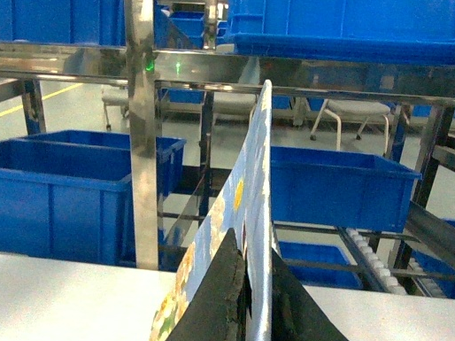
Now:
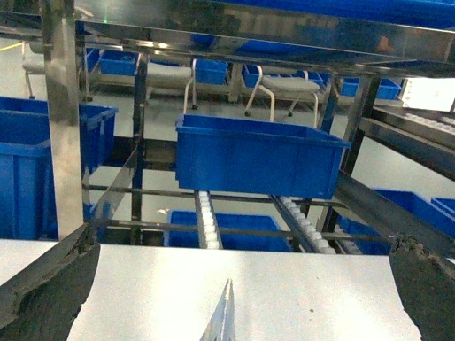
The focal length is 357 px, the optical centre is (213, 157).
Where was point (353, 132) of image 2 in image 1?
[426, 161]
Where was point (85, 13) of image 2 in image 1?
[163, 73]
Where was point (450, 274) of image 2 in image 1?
on the gripper
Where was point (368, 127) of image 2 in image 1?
[443, 156]
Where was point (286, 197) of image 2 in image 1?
[352, 228]
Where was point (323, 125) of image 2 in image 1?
[393, 151]
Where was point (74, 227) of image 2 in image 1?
[150, 256]
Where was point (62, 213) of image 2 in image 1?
[140, 243]
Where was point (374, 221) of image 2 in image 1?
[451, 258]
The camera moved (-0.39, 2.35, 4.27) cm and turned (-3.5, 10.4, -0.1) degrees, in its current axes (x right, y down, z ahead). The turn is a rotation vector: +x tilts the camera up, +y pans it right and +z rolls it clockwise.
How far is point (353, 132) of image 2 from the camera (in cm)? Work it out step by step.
Same point in image 1: (426, 161)
Lens distortion: small
With the camera's turn undone = (426, 161) rotated by (3.5, -10.4, 0.1) degrees = (346, 140)
Parallax in y = 140 − 132 = 8 px, too small to triangulate
Depth ≈ 117.3 cm
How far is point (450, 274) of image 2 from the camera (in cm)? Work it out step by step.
Same point in image 1: it moves with the camera, so can't triangulate
Depth ≈ 7.7 cm
